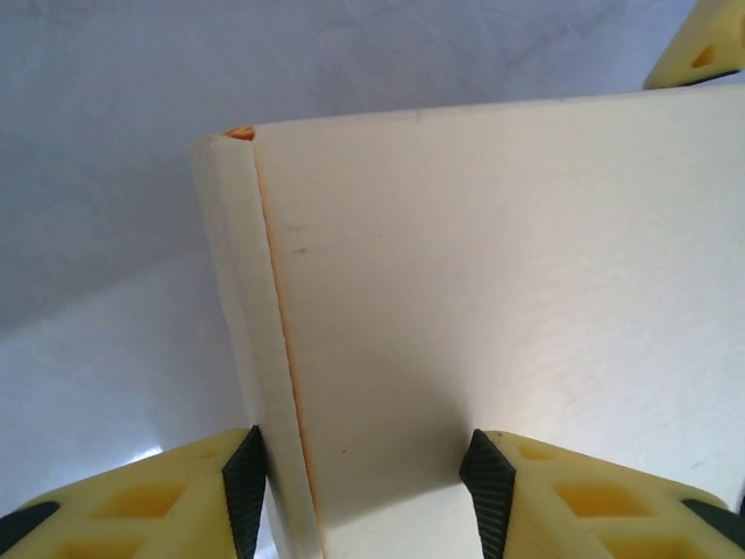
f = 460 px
wrist frame vert delta from the gripper's centerline to the box at (466, 268): 3.4 centimetres up
the box at (466, 268) distance to camera: 9.2 centimetres
the box at (466, 268) L/R of the fingertips: right
